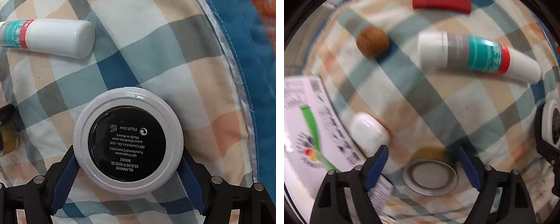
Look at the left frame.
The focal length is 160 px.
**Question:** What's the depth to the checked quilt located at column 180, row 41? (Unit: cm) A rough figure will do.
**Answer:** 10 centimeters

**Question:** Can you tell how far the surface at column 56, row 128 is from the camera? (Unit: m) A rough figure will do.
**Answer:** 0.15 meters

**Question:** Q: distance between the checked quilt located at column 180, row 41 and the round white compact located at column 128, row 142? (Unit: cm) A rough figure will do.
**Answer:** 7 centimeters

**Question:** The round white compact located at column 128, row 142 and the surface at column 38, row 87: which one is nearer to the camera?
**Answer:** The round white compact located at column 128, row 142

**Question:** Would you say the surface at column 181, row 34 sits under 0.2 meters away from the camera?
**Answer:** Yes

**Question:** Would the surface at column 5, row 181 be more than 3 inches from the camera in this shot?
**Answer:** Yes

